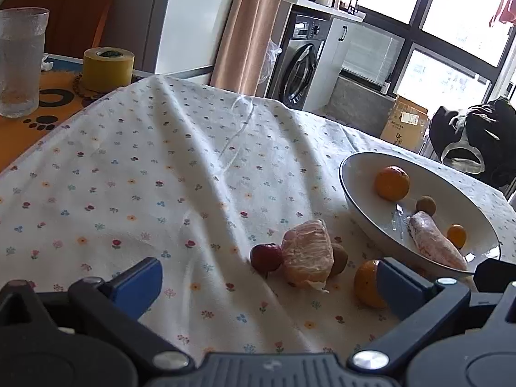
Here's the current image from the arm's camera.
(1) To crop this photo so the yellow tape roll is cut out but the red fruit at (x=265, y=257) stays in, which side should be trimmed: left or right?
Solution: Left.
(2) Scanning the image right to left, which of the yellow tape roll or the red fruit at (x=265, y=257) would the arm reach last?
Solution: The yellow tape roll.
